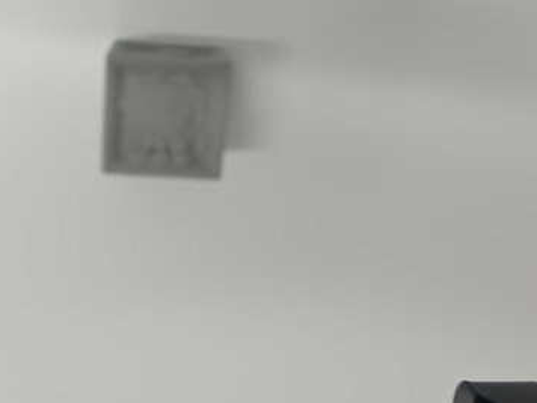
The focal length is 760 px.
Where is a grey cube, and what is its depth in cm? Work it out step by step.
Location: (168, 91)
Edge pixels: (106, 105), (226, 113)
Span in pixels = sqrt((226 - 106)^2 + (113 - 105)^2) = 120 px
Actual span: about 5.3 cm
Distance = focal length * actual span / span in pixels = 760 * 5.3 / 120 = 33.6 cm
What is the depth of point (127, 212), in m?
0.40
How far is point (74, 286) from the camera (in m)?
0.41
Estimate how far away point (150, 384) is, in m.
0.43
